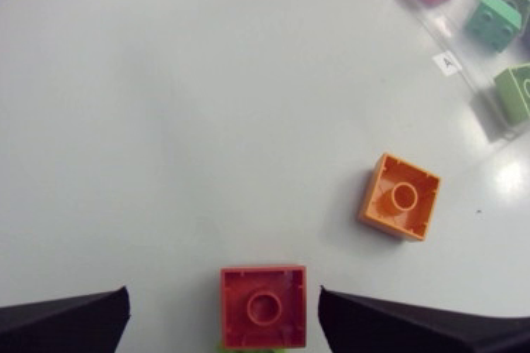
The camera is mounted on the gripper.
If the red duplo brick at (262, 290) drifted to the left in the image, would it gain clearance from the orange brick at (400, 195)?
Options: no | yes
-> yes
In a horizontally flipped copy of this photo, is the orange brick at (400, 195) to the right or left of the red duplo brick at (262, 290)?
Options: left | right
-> left
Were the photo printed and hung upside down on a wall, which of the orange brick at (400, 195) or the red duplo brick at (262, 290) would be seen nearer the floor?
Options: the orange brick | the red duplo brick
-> the orange brick
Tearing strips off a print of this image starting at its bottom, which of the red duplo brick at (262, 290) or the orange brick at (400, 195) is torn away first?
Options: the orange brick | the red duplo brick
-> the red duplo brick
